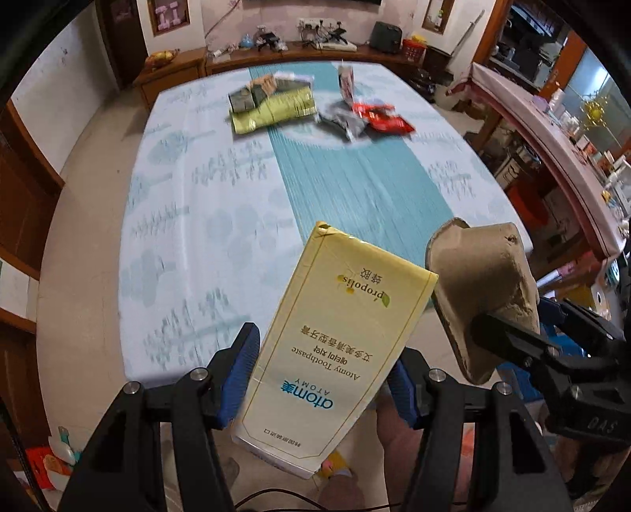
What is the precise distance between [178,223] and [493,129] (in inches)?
58.14

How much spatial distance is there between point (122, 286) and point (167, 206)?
12.3 centimetres

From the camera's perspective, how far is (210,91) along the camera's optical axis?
0.41m

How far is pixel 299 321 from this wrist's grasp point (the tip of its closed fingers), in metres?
0.05

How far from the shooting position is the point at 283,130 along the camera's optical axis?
0.35 meters

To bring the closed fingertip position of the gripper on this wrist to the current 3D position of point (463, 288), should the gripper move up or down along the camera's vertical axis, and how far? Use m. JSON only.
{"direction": "up", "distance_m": 0.024}

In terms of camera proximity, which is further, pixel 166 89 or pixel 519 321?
pixel 166 89

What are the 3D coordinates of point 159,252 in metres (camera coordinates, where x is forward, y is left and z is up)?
(0.253, 0.190, 0.018)

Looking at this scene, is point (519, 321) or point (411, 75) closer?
point (519, 321)

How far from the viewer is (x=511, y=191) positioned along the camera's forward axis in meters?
0.99

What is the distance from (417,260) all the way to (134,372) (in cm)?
35.8

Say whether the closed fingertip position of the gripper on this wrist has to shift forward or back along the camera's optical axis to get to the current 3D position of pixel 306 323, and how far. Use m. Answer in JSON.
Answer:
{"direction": "back", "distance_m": 0.043}

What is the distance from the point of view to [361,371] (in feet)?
0.28

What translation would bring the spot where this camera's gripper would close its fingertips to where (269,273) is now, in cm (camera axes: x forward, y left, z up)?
(12.5, 4.7, 2.7)

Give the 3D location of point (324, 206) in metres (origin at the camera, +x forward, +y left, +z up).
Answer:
(0.295, -0.013, 0.074)

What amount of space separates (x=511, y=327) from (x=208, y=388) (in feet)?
0.42

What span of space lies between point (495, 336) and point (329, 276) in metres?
0.09

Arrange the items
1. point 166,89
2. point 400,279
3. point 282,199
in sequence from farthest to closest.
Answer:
1. point 166,89
2. point 282,199
3. point 400,279

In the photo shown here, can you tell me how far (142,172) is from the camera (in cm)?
30.3

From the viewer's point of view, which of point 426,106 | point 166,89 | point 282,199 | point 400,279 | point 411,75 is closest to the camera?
point 400,279

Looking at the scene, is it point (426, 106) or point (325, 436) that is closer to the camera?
point (325, 436)

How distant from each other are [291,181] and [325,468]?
872 millimetres

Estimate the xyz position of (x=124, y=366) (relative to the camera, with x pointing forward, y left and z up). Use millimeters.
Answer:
(196, 217, -115)

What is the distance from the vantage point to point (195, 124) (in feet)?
1.16

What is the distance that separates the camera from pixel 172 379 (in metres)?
0.21

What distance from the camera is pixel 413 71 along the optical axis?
143.7cm

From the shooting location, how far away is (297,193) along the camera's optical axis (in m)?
0.30
